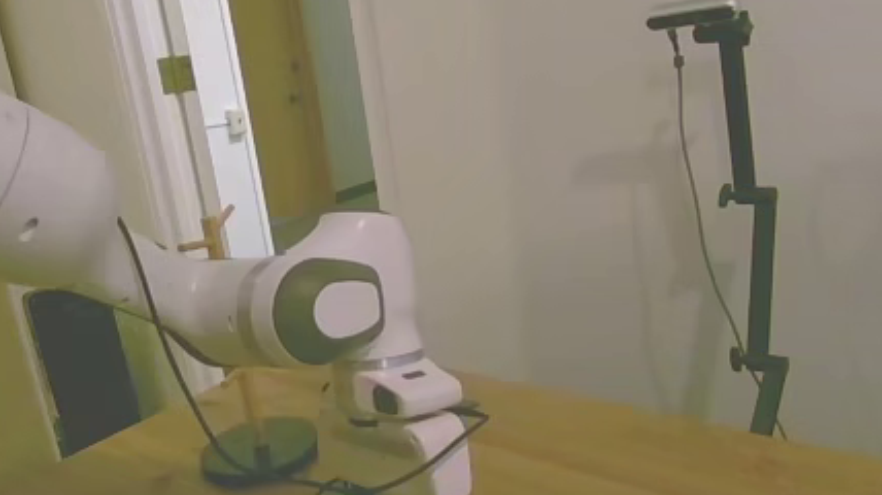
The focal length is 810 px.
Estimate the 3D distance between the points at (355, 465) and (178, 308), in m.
0.223
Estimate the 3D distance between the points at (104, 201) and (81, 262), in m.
0.041
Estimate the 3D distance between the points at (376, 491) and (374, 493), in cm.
0.3
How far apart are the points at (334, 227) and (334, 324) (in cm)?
9.6
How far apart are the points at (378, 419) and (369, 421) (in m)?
0.007
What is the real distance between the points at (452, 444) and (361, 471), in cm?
12.5
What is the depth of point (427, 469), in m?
0.664
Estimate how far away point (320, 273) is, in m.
0.635
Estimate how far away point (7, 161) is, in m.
0.456
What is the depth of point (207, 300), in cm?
68.0
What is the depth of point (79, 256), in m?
0.502
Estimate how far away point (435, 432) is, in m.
0.664
